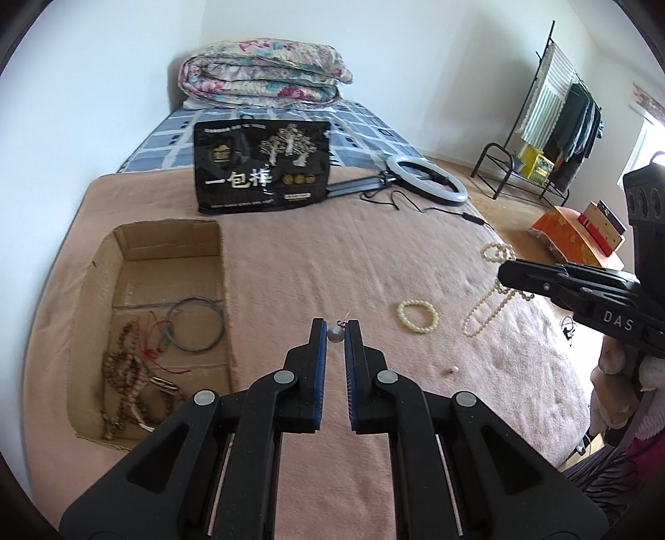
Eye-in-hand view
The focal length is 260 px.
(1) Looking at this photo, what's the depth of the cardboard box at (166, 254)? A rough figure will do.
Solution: 30 cm
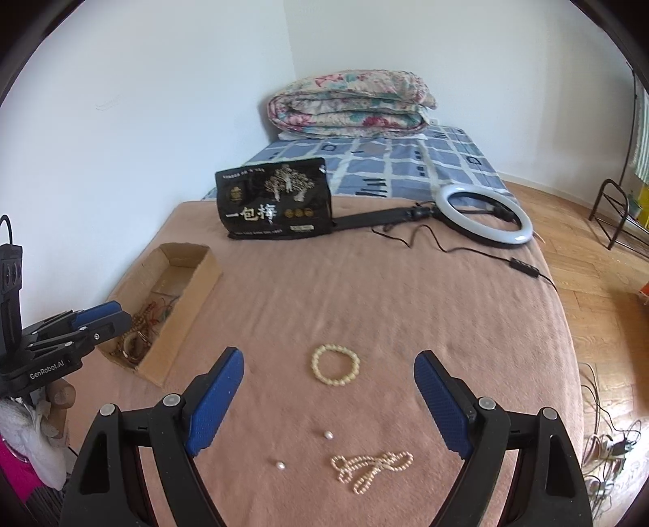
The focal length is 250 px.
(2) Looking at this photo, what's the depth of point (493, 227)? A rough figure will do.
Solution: 45 cm
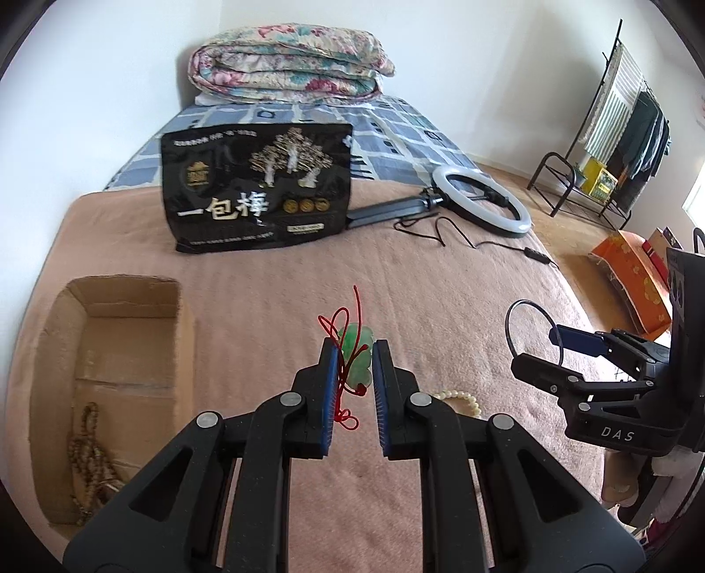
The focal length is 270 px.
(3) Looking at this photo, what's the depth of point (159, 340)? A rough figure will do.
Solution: 22 cm
